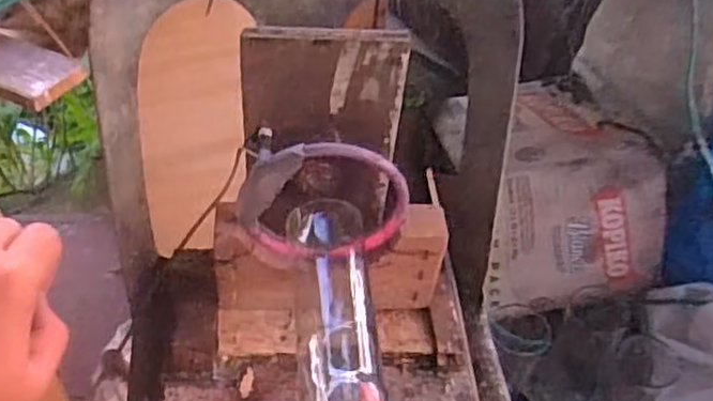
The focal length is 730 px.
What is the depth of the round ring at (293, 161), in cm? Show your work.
Opposite edges: (237, 200), (409, 200)
Real size ≈ 15.0 cm
Apparent size = 409 − 237 = 172 px
Distance = focal length × real size / apparent size = 730 × 15.0 / 172 = 63.7 cm
